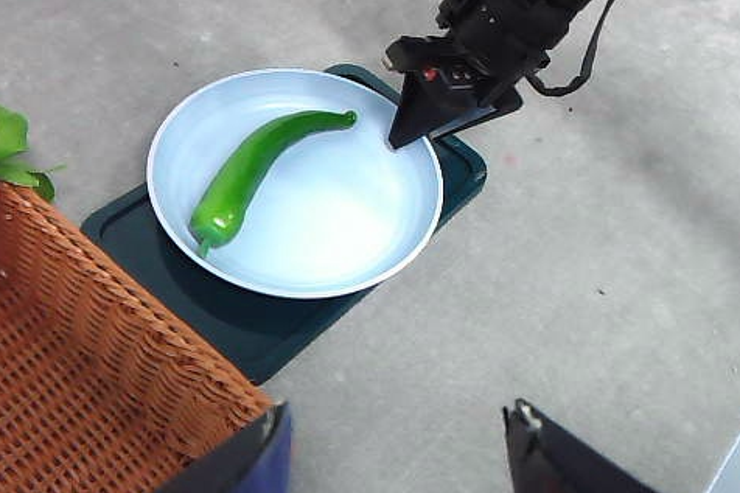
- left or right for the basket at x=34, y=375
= left
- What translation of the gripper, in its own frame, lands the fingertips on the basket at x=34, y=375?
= 0.203 m to the left, then 0.114 m down, then 0.236 m forward
